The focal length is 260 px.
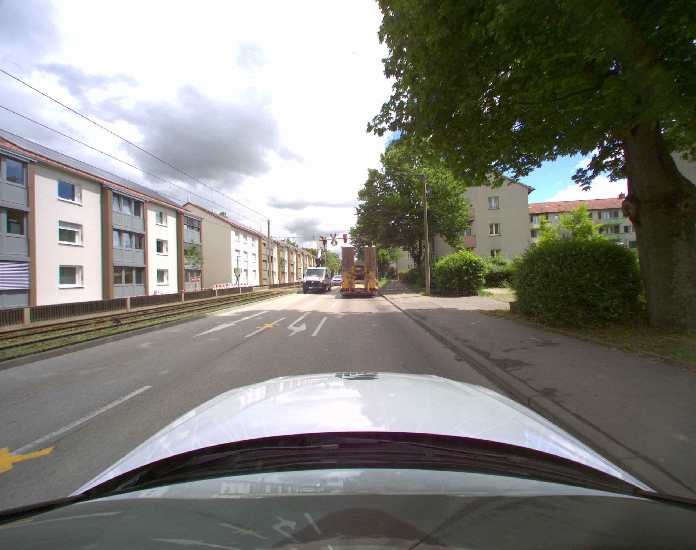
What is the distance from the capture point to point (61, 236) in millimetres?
15927

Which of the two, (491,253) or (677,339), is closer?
(677,339)

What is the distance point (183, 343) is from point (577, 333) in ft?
28.3

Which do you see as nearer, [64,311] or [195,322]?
[195,322]

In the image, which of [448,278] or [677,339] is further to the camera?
[448,278]

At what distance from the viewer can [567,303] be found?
5827 mm

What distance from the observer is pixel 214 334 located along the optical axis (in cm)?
696

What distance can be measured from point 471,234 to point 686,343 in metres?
23.6

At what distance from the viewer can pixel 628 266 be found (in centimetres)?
568

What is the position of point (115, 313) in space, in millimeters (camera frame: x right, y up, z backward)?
(-11945, -1985, -13099)

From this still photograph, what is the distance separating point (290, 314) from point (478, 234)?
2229 centimetres

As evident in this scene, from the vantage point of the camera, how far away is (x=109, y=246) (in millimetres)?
18054

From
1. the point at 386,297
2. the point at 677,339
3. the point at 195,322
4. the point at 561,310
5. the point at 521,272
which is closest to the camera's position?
the point at 677,339

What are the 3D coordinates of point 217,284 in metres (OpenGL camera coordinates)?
(-18.17, -1.46, -34.84)

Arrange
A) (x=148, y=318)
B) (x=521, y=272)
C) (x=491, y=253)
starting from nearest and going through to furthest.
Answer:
(x=521, y=272) → (x=148, y=318) → (x=491, y=253)

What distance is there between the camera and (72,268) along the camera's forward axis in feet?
54.6

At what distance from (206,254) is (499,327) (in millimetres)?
37100

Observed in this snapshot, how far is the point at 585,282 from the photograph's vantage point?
18.3 feet

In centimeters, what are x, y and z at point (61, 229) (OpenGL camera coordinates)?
(-1784, 265, -1597)

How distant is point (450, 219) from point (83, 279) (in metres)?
25.5

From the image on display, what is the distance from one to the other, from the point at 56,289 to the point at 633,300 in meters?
25.4

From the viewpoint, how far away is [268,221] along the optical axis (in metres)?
39.5

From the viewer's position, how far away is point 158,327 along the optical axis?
25.4 ft
